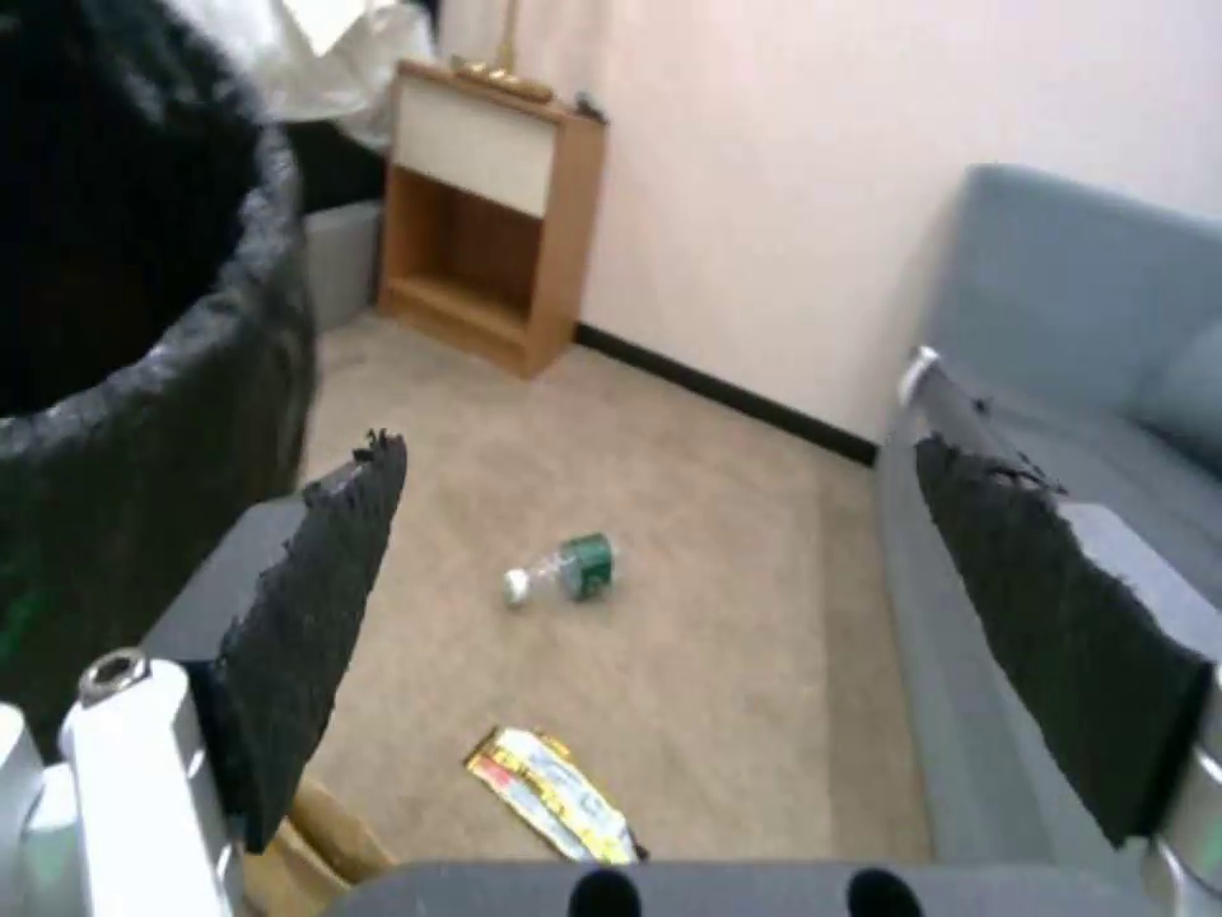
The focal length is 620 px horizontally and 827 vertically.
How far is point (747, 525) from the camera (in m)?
1.178
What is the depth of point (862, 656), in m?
0.953
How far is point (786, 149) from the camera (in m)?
1.472
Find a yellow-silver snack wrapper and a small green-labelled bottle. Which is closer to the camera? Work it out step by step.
Yellow-silver snack wrapper: pixel (550, 792), depth ≈ 61.7 cm
Small green-labelled bottle: pixel (568, 571), depth ≈ 84.5 cm
Compare the depths: 61.7 < 84.5
Answer: yellow-silver snack wrapper
